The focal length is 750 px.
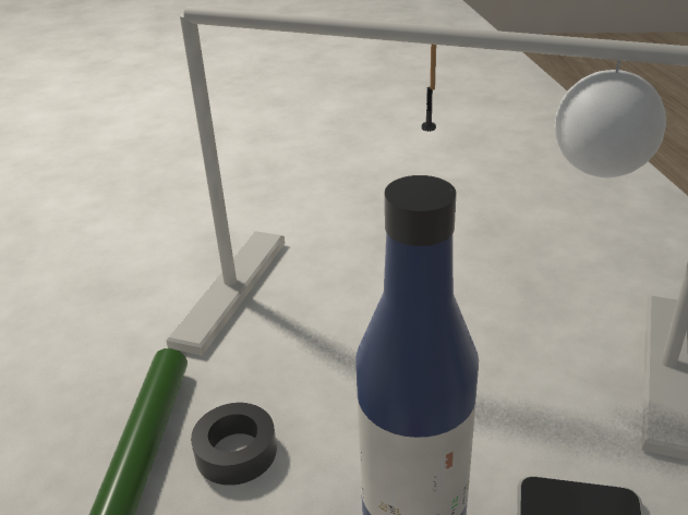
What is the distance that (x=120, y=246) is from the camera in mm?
709

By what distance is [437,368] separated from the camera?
0.337 metres

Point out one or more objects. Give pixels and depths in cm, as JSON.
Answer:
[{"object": "ball", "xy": [610, 123], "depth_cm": 42.0}, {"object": "bottle", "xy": [417, 366], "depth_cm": 33.6}]

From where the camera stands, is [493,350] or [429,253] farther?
[493,350]

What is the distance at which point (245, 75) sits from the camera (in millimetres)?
1055

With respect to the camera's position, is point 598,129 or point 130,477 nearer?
point 598,129

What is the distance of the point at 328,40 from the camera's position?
3.819 ft

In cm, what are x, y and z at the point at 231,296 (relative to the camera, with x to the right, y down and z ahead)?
(-9.2, 3.2, 61.9)

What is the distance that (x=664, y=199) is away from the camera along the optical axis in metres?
0.740

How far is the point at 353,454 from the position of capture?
49.3 centimetres

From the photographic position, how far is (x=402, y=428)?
1.154ft

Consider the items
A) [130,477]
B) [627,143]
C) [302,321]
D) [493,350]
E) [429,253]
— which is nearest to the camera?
[429,253]

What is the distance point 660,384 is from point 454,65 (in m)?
0.656

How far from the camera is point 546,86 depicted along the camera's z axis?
986 mm

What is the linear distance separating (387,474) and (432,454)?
29 mm

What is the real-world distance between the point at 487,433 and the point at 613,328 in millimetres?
155

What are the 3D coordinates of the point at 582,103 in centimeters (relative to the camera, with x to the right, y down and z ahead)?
(13.8, -8.9, 42.9)

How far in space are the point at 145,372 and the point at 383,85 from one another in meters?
0.581
